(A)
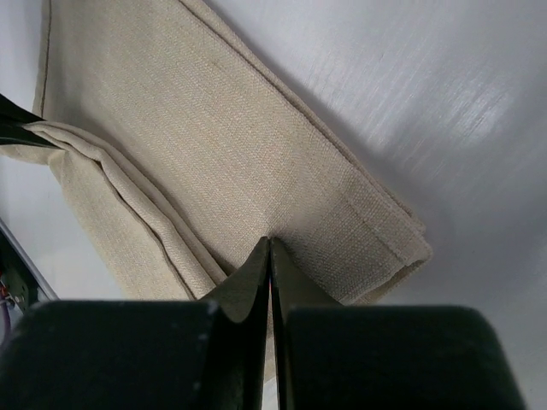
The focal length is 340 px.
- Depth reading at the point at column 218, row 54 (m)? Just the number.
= 0.141
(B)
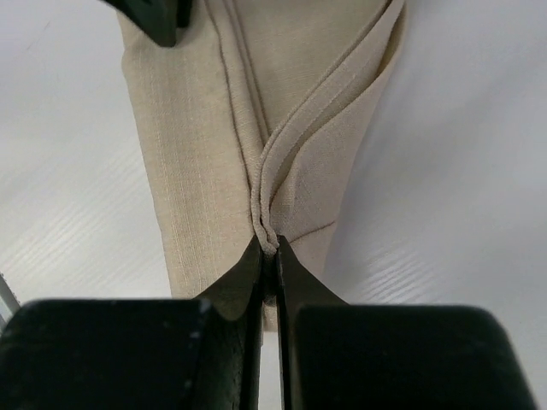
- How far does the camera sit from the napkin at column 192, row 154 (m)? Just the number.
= 0.195
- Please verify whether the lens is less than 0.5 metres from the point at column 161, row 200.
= Yes.
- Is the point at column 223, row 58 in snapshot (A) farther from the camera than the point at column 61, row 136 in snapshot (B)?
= No.
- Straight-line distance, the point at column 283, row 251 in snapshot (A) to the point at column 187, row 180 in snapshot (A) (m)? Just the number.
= 0.073
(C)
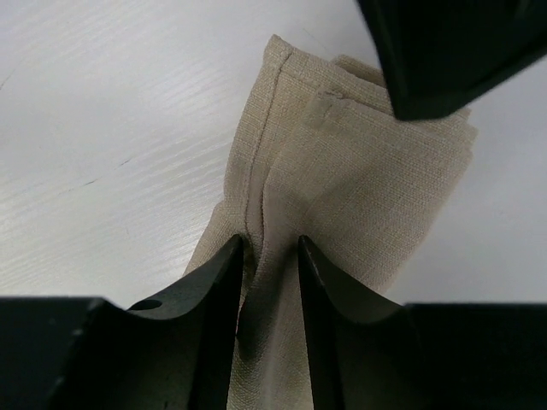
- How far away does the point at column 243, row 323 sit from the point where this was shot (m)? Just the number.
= 0.142
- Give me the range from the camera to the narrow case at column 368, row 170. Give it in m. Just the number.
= 0.145
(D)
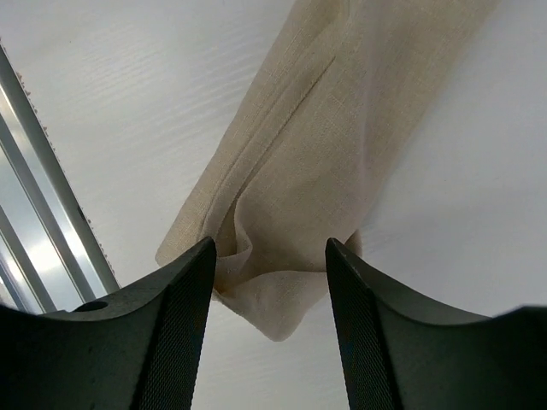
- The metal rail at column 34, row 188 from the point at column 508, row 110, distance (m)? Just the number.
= 0.276
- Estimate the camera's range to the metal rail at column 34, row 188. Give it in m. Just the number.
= 0.204
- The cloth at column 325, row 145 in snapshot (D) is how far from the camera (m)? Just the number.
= 0.161
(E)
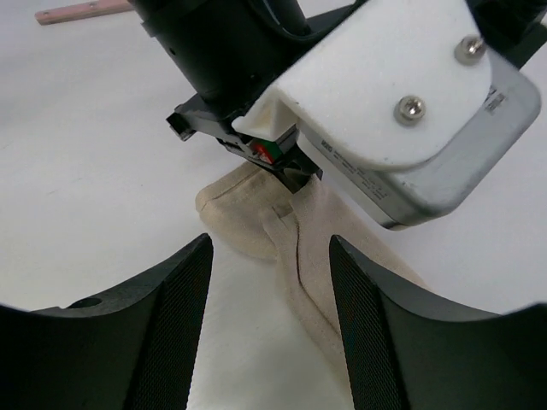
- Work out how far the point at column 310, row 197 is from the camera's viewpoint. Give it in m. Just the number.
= 0.225
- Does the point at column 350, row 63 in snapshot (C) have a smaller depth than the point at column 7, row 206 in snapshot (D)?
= Yes.
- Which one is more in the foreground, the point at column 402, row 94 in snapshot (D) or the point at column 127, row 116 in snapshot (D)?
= point at column 402, row 94 in snapshot (D)
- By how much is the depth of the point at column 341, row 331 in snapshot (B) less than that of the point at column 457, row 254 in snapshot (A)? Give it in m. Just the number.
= 0.076
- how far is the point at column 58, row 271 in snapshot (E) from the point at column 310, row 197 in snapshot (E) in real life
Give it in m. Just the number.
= 0.176
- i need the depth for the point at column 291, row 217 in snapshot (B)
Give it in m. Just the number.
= 0.160
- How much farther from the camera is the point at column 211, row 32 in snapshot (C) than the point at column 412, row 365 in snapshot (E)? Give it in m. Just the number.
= 0.097
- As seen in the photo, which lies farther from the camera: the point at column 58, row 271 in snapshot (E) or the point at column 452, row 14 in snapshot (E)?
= point at column 58, row 271 in snapshot (E)
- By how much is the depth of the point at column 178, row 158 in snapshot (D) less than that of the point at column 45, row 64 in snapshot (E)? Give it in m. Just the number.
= 0.125
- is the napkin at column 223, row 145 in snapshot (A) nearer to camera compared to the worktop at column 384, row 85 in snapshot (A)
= No.
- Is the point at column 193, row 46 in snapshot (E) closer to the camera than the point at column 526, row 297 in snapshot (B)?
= Yes.
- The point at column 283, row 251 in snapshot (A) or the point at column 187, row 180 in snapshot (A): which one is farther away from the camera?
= point at column 187, row 180 in snapshot (A)
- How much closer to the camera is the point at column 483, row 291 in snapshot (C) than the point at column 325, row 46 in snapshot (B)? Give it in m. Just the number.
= 0.029
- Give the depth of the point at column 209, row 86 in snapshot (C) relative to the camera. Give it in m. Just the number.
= 0.159
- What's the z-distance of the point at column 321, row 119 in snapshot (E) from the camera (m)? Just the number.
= 0.077
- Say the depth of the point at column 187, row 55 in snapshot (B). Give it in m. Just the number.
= 0.193
